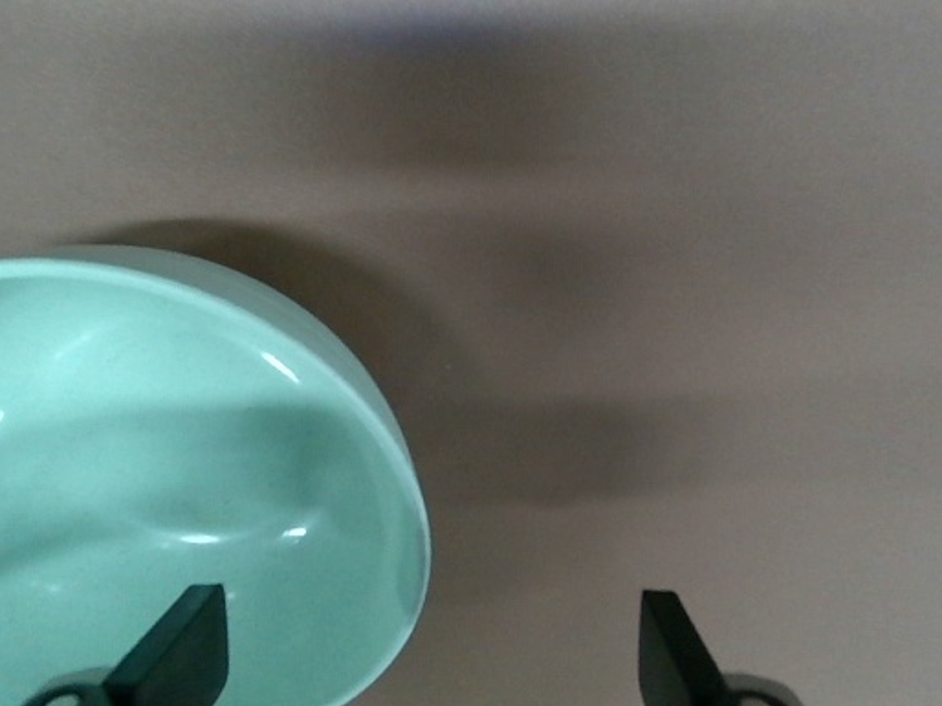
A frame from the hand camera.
Question: Please give the horizontal and the vertical move that line up the jaws with the green bowl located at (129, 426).
1) left by 84 mm and down by 36 mm 2) right by 84 mm and down by 36 mm 3) right by 84 mm and up by 36 mm 4) left by 84 mm and up by 36 mm
Answer: 4

Question: From the tips of the fingers, how far forward along the approach axis is the green bowl?
Answer: 28 mm

